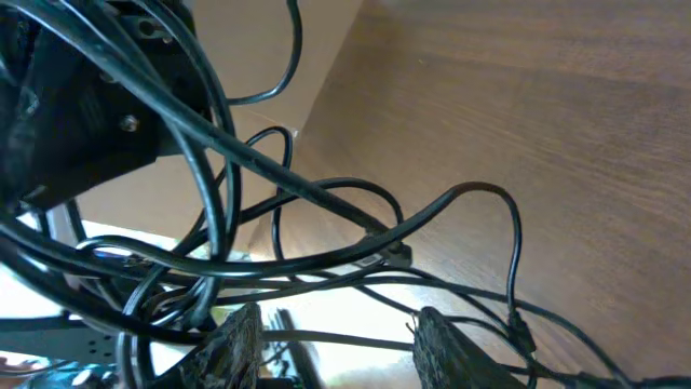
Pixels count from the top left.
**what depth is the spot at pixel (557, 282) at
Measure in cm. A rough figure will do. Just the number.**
34

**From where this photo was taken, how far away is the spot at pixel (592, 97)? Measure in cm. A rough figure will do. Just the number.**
36

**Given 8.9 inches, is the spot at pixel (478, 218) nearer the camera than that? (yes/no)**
No.

